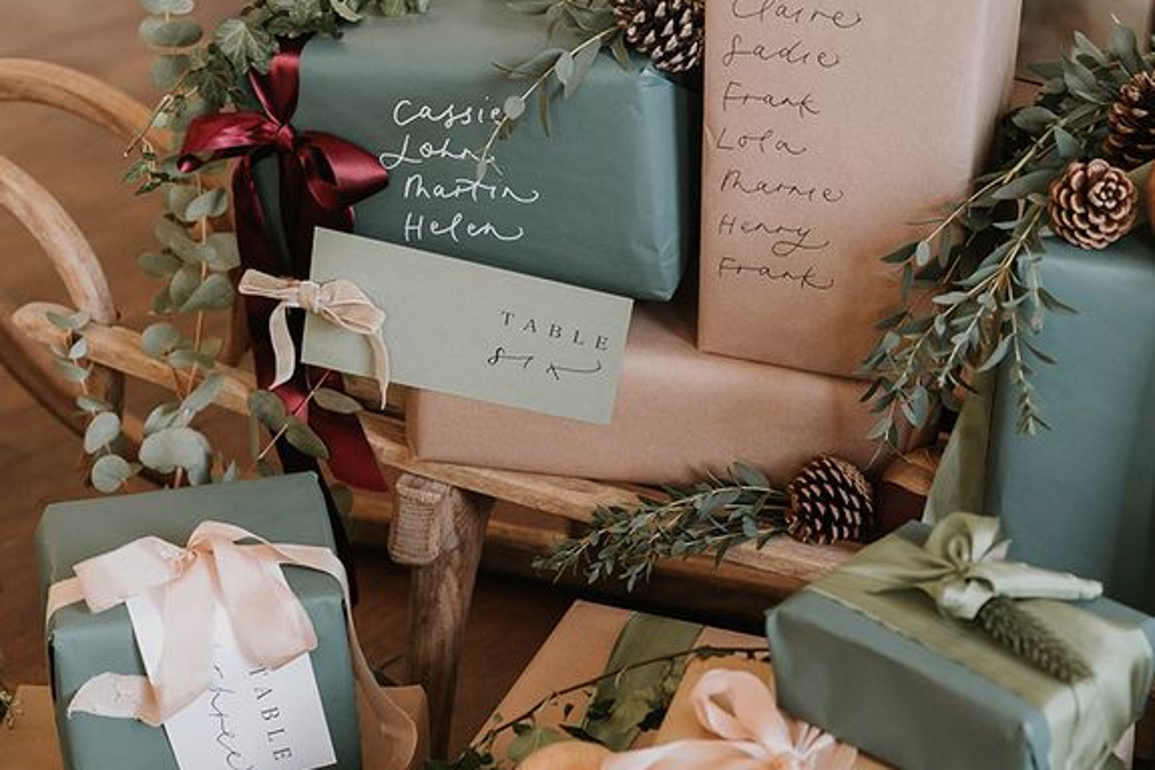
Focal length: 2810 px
<question>Guess how far the dark red ribbon at (290,242) is from the lens. No need to be exact.</question>
<answer>5 feet or so.</answer>
<question>is the camera less than 2 feet away from the eucalyptus sprig at (1007,226)</question>
<answer>no</answer>
<question>What's the distance to the teal gift box with white writing at (535,171) from the camera position? No need to be exact.</question>
<answer>5 feet, roughly.</answer>
